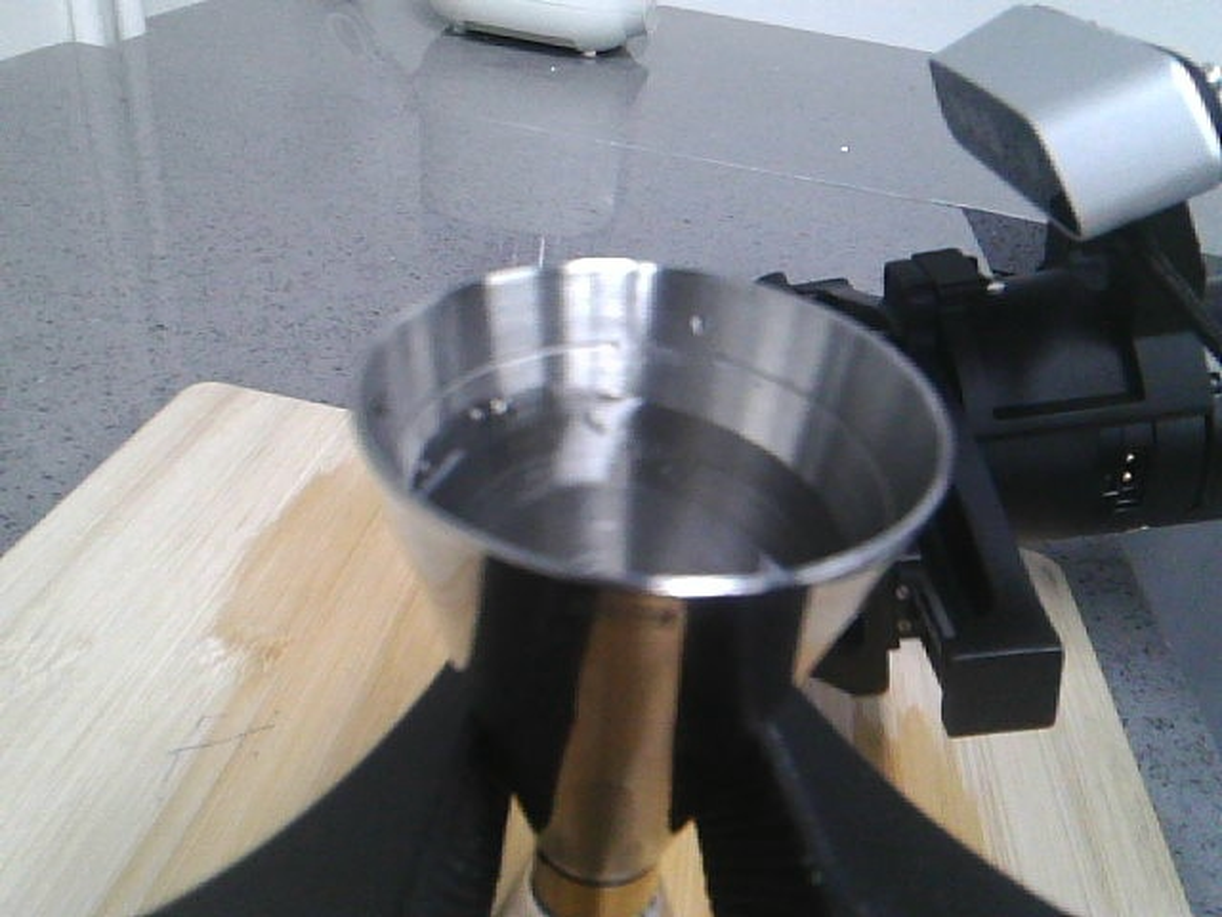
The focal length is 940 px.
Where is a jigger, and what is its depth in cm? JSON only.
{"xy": [655, 472], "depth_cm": 9.9}
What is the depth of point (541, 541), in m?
0.097
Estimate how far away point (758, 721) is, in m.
0.078
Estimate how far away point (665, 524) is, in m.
0.100
